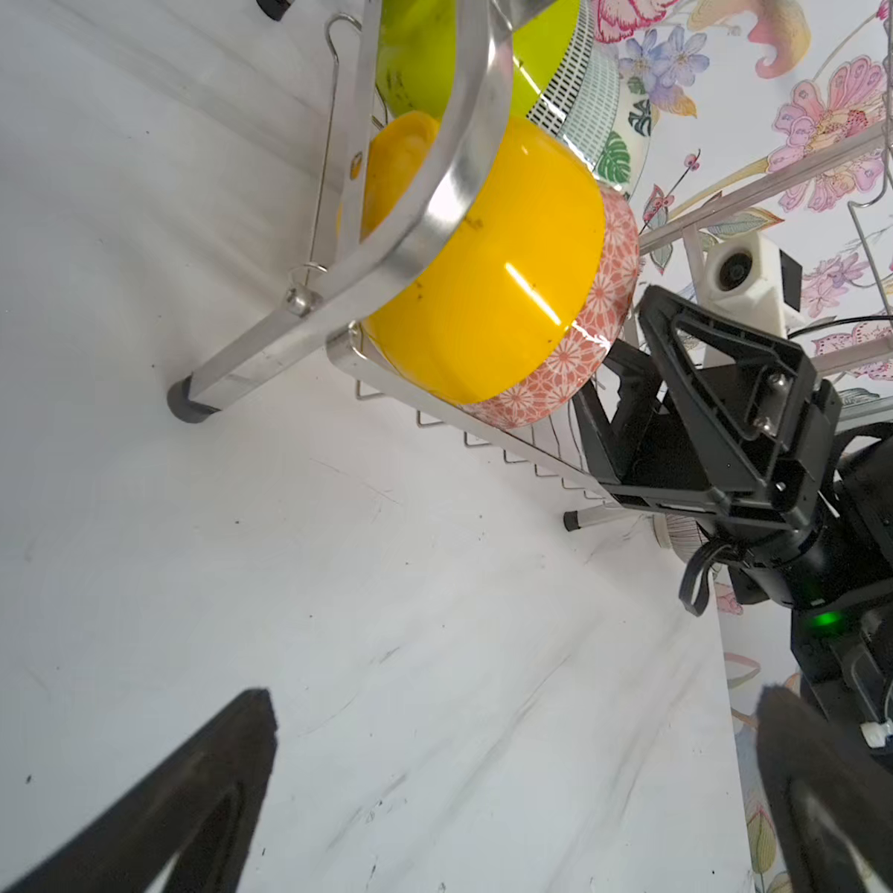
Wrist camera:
Estimate the distance from the camera to the dotted white bowl near (562, 82). Give it in centimeters. Roughly is fine.
about 23 centimetres
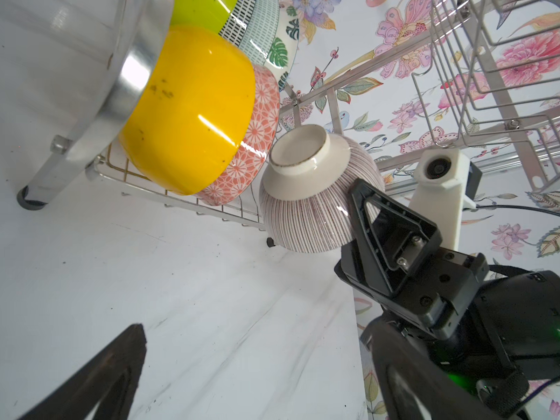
Estimate the distance from the camera to the coral-patterned bowl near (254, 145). Give it in centimeters. Roughly is fine.
about 16 centimetres
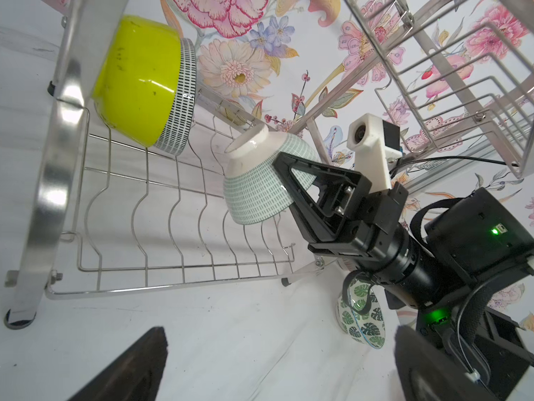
Estimate the distance from the camera to the smooth lime bowl near (136, 80). Give it in centimeters. Roughly is fine.
about 20 centimetres
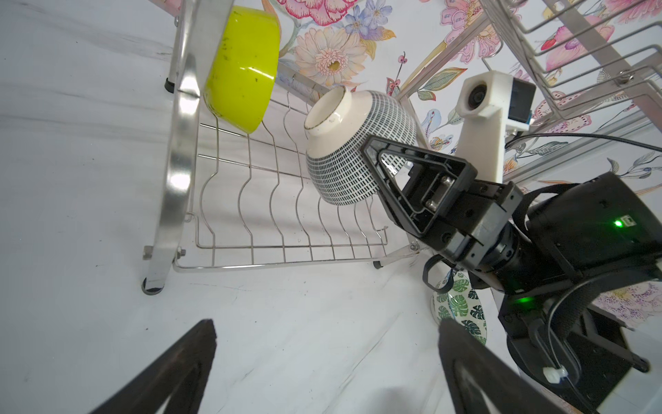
Estimate the distance from the camera to the lime green bowl near (240, 68). Give it in centimeters. Roughly is fine.
about 20 centimetres
